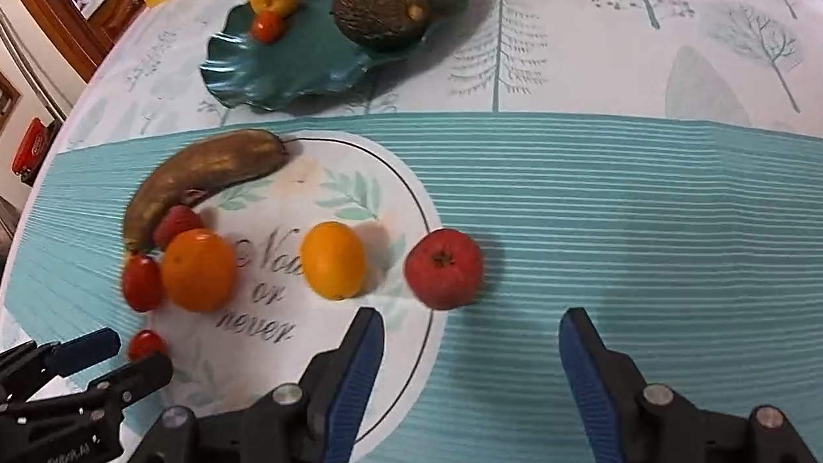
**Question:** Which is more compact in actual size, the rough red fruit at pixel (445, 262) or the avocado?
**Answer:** the rough red fruit

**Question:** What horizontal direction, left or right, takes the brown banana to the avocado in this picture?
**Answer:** right

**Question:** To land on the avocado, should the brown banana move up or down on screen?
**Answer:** up

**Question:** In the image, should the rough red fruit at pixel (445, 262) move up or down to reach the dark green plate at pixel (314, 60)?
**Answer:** up

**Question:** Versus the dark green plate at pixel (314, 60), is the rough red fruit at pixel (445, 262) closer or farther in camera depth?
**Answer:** closer

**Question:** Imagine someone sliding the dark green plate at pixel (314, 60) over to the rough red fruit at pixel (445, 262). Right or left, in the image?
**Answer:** right

